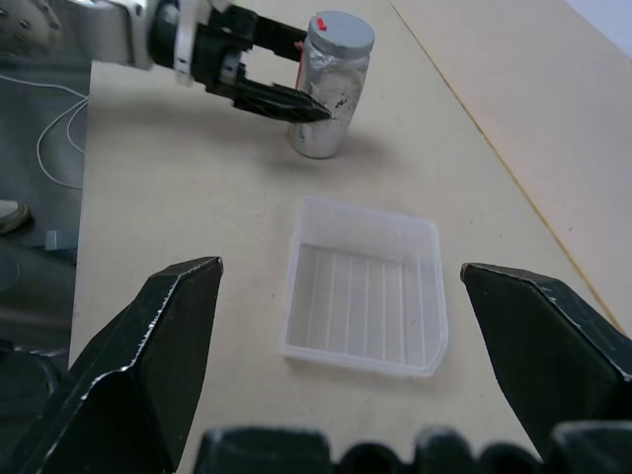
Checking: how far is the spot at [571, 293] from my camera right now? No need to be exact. around 71 mm
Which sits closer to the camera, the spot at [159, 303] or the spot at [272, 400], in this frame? the spot at [159, 303]
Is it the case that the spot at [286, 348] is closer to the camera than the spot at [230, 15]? yes
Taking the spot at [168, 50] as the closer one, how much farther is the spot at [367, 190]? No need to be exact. around 52 mm
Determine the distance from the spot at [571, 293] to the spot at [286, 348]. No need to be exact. around 192 mm
